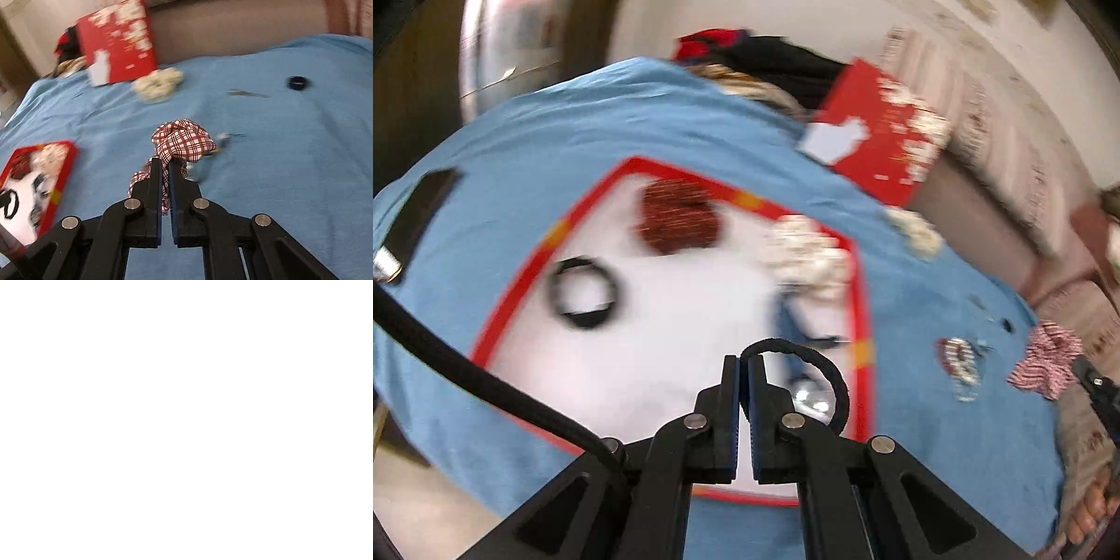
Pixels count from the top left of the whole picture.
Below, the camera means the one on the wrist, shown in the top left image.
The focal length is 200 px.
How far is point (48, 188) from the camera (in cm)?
36.3
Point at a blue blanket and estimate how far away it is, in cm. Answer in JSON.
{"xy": [310, 180], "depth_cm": 21.0}
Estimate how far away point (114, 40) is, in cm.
55.0
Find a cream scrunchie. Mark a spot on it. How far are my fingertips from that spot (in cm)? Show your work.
Where the fingertips would meet: at (163, 167), depth ≈ 12.9 cm
Cream scrunchie: at (158, 85), depth ≈ 47.9 cm
Ahead = object depth − fingertip depth = 47.9 − 12.9 = 35.0 cm
Right of the fingertips ≈ -0.8 cm
Down from the fingertips ≈ -10.0 cm
Straight-line distance = √(ahead² + right² + down²) = √(35.0² + (-0.8)² + (-10.0)²) = 36.4 cm
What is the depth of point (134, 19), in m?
0.50
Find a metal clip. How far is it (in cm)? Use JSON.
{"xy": [246, 93], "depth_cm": 38.8}
